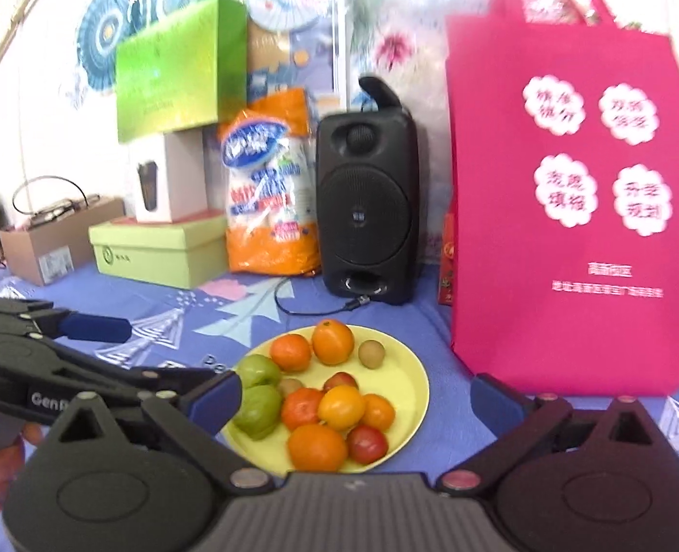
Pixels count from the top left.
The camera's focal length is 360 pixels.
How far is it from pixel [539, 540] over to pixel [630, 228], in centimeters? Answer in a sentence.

distance from pixel [539, 540] to pixel [630, 228] is roughly 34.7 centimeters

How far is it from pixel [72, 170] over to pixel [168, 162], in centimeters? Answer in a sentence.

distance from pixel [72, 170] to pixel [168, 162] is roughly 54.6 centimeters

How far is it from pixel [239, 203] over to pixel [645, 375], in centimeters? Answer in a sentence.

distance from pixel [239, 203] to pixel [645, 375] is roughly 55.3 centimeters

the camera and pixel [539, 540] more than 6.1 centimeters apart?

No.

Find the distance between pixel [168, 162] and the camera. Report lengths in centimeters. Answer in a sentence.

From the viewpoint of this photo, pixel [168, 162] is 51.3 centimeters away.

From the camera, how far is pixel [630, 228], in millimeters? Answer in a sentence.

The z-distance from the camera to pixel [630, 228] is 261 millimeters.

